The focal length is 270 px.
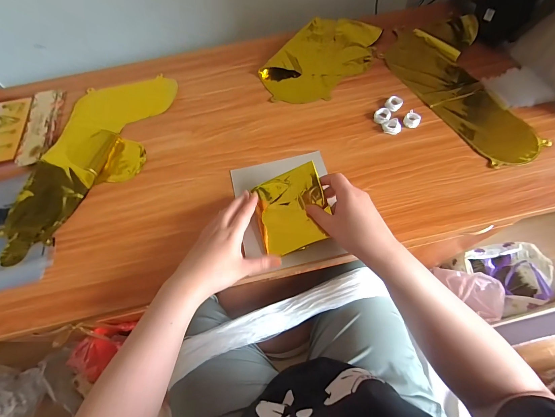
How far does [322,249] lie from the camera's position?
39.9 centimetres

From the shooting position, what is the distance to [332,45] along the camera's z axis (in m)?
0.60

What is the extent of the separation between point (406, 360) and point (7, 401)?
4.050ft

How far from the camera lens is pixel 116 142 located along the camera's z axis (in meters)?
0.51

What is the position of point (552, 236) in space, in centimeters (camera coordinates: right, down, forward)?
(110.1, 11.4, 107.5)

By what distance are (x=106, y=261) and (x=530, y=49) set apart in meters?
0.85

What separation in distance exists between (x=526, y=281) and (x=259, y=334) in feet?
3.16

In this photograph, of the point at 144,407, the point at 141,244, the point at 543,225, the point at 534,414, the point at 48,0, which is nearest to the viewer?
the point at 534,414

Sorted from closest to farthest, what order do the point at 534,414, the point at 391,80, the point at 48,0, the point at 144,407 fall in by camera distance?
the point at 534,414 → the point at 144,407 → the point at 391,80 → the point at 48,0

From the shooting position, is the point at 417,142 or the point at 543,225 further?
the point at 543,225

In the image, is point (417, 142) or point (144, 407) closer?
point (144, 407)

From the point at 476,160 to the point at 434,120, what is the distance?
105 millimetres

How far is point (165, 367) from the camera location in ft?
1.08

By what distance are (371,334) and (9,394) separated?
3.915 ft

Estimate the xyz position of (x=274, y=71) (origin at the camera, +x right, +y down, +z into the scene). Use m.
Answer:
(-0.005, -0.295, 0.580)

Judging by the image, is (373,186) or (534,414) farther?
(373,186)

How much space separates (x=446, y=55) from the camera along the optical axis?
1.883ft

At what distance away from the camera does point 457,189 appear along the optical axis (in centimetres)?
42.6

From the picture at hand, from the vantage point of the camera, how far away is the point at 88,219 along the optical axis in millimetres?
441

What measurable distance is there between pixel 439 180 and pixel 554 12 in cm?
36.3

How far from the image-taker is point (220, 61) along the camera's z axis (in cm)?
62.8

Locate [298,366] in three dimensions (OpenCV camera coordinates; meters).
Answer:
(0.042, 0.324, 0.549)

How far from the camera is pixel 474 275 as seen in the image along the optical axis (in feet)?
2.70
